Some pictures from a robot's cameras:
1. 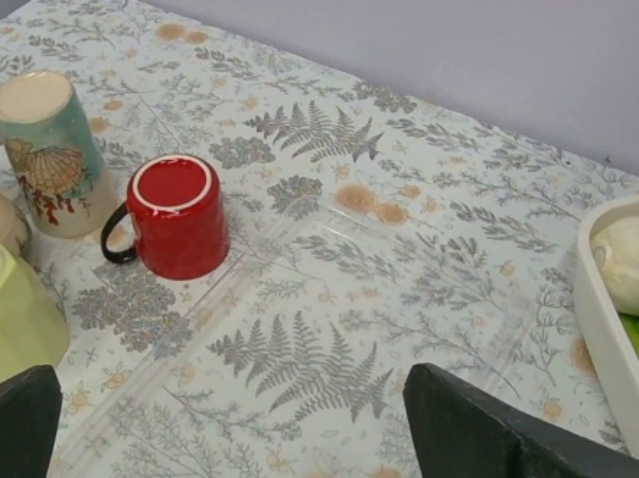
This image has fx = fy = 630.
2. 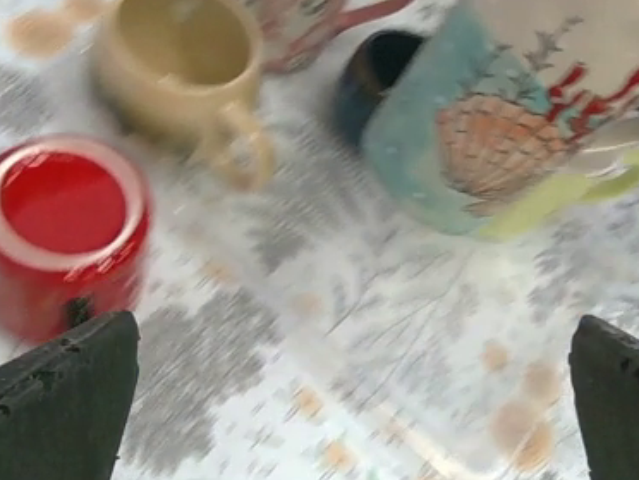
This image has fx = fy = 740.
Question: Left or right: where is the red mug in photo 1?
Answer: left

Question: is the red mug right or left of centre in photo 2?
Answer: left

